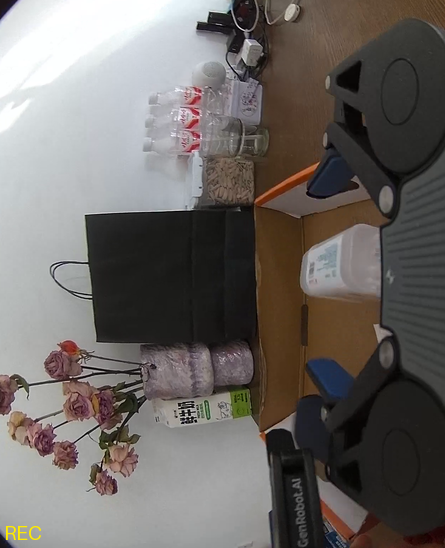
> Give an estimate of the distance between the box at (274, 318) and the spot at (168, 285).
Approximately 0.233 m
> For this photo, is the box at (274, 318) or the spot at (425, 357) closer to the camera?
The spot at (425, 357)
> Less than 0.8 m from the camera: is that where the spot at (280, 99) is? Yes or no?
Yes
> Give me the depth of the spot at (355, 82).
Approximately 0.065 m
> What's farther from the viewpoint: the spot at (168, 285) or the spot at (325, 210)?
The spot at (168, 285)
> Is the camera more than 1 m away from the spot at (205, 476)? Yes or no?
No
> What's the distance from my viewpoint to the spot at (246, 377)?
Approximately 0.562 m
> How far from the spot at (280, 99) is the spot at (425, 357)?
Approximately 0.466 m
